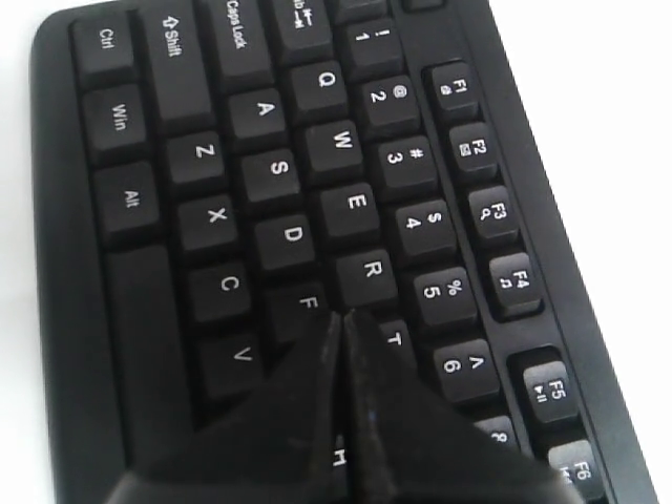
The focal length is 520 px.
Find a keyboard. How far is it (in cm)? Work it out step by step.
Location: (137, 305)
Edge pixels: (37, 252), (570, 252)
Apparent span = 570 - 37 = 533 px
Real span ≈ 14.4 cm
Distance = focal length * real span / apparent span = 520 * 14.4 / 533 = 14.0 cm
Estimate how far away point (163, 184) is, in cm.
14.2
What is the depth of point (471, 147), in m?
0.143
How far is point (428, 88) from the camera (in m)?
0.148
